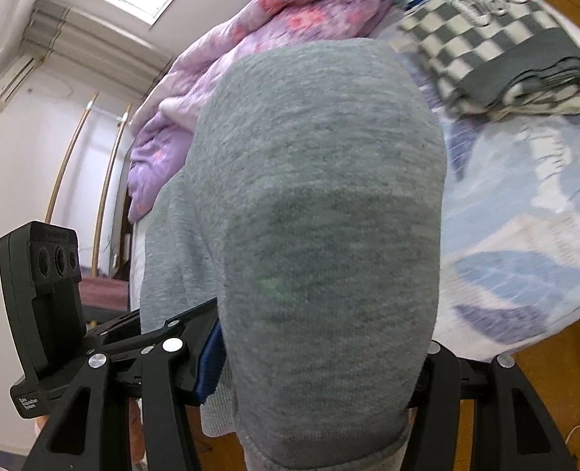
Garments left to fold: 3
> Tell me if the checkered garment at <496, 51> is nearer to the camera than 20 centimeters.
no
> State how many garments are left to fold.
3 garments
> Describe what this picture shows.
A black gripper holds up a bunched grey cloth over a surface with a light patterned cover, with a folded checkered cloth and a pink and purple floral fabric nearby.
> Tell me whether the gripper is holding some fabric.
Yes, the gripper is holding a piece of grey fabric.
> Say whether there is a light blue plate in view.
No, there is no light blue plate in view.
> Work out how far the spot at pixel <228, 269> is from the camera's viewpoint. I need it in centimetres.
8.1 centimeters
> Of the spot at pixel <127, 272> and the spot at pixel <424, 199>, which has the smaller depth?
the spot at pixel <424, 199>
